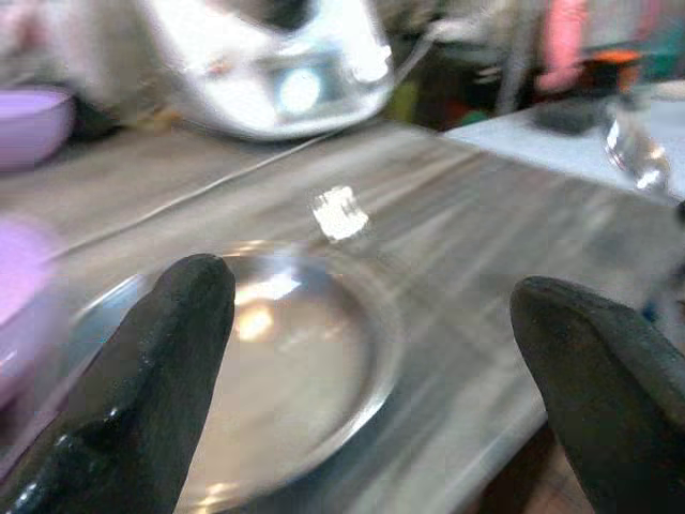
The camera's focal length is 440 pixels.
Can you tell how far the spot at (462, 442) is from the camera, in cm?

20.5 cm

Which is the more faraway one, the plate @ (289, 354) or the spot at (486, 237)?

the spot at (486, 237)

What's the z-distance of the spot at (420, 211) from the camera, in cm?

39.6 cm

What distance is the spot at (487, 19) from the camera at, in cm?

72.0 cm

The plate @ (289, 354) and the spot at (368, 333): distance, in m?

0.047 m

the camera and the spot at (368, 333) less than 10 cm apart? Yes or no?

no

